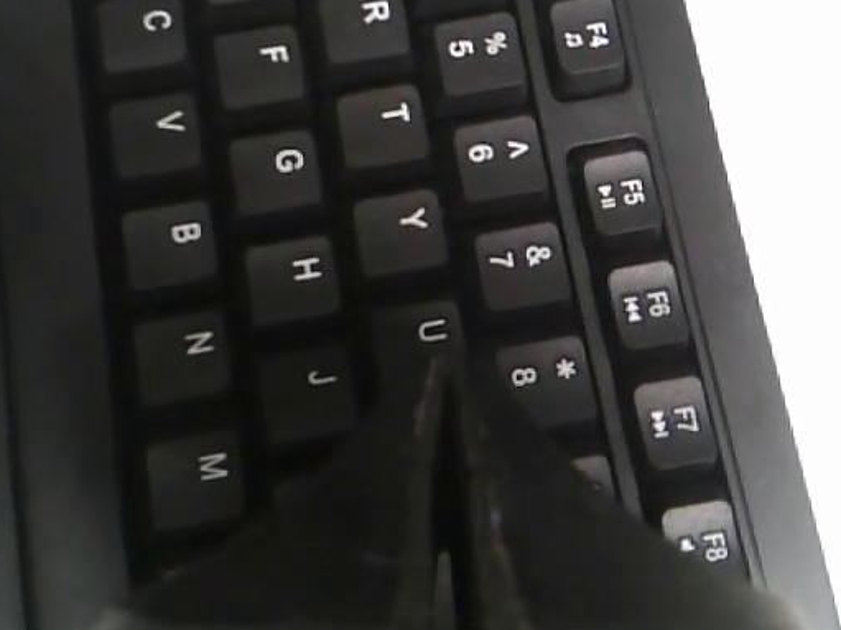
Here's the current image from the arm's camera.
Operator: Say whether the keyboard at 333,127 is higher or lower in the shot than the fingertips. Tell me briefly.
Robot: In the shot, the keyboard at 333,127 appears higher than the fingertips.
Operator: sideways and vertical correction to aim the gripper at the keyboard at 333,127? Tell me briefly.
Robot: 19 millimetres to the left and 41 millimetres up, roughly.
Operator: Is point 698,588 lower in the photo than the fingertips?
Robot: Yes.
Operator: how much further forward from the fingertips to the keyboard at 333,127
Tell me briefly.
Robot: 35 millimetres more.
